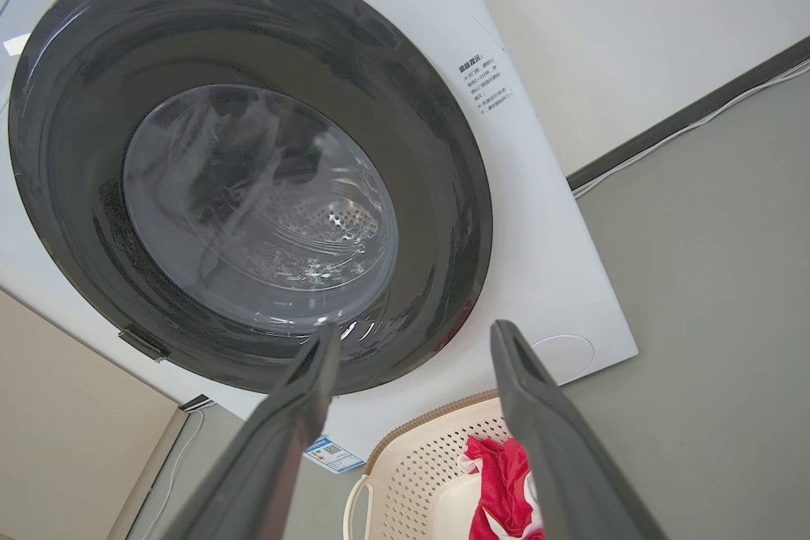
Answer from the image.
### From the image, estimate how long the label located at x=481, y=73 really is. Measure in inches.
1.9 inches.

### is the label located at x=481, y=73 thinner than 0.7 inches across
No.

### the depth at the label located at x=481, y=73? Measure in inches.
13.3 inches.

